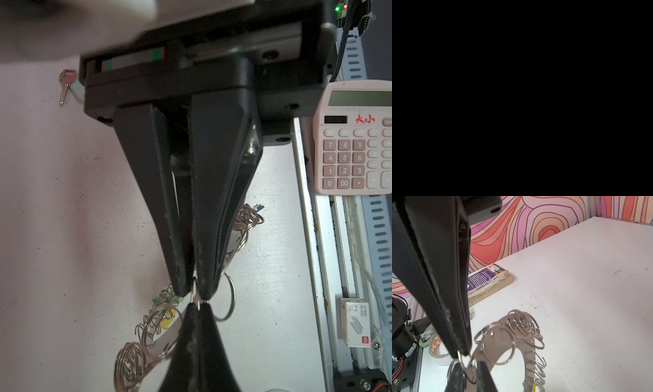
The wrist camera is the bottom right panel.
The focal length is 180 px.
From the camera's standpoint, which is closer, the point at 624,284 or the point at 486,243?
the point at 624,284

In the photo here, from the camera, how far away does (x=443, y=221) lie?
74 millimetres

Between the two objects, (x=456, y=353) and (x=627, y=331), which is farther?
(x=627, y=331)

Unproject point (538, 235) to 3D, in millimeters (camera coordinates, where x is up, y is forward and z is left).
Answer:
(227, 754, -59)

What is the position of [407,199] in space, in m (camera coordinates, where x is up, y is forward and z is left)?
(0.041, 0.066, 0.052)

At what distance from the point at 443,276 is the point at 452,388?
4.7cm

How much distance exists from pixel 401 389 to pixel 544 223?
2.282 ft

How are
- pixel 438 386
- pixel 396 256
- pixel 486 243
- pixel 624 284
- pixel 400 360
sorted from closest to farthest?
1. pixel 396 256
2. pixel 438 386
3. pixel 400 360
4. pixel 624 284
5. pixel 486 243

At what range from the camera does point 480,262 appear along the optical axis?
2.298 ft

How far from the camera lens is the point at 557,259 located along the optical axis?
1.935ft

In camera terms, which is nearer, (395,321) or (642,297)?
(395,321)

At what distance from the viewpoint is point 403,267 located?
0.073 m

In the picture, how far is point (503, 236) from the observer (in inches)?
27.26

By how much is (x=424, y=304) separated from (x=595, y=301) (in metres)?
0.403

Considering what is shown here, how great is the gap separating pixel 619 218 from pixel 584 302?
1.478 feet

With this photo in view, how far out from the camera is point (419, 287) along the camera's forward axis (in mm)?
79

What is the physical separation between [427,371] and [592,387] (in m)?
0.304

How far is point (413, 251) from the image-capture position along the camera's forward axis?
7.2 centimetres

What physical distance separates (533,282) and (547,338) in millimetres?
184

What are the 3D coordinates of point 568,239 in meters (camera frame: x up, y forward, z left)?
(0.179, 0.670, -0.151)

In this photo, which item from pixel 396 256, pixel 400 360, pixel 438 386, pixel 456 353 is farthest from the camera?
pixel 400 360

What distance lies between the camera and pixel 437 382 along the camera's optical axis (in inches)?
13.26

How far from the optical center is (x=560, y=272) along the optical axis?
53.8 centimetres
